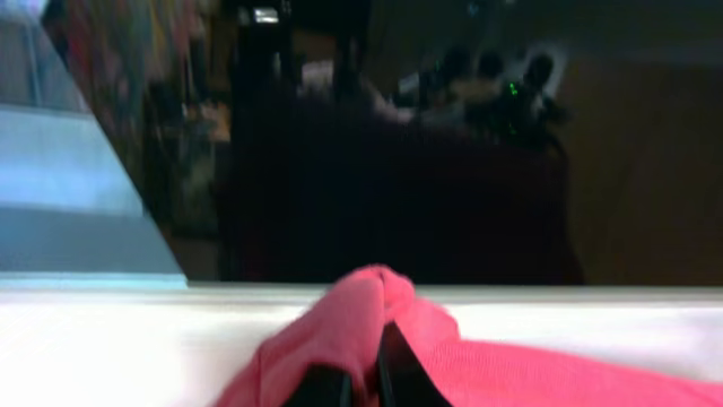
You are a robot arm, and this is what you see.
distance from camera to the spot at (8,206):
34.5 centimetres.
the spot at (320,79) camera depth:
34.9 centimetres.
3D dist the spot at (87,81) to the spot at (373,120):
25.9 centimetres.
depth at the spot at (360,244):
42.7 centimetres.
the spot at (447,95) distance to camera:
38.2 centimetres.
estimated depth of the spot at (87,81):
31.8 centimetres.
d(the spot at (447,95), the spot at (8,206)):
44.1 centimetres.
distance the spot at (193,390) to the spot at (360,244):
22.4 centimetres.
